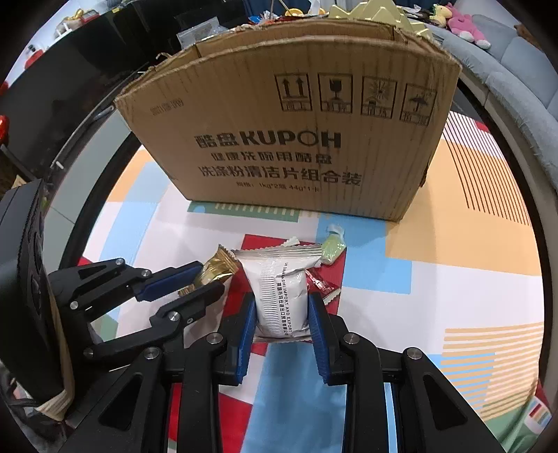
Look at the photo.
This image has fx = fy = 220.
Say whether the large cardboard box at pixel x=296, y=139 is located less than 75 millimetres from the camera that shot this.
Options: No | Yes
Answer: No
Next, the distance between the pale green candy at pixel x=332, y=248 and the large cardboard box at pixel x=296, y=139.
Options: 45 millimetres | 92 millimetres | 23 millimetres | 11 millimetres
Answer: 92 millimetres
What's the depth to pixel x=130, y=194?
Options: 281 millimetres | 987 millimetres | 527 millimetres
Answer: 281 millimetres
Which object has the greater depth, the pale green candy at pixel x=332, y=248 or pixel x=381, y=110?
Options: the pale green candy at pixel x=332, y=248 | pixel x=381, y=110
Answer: the pale green candy at pixel x=332, y=248
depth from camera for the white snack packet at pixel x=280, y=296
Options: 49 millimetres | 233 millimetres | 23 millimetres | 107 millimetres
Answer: 107 millimetres
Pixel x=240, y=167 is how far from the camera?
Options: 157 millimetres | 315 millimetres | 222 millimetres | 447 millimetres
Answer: 157 millimetres
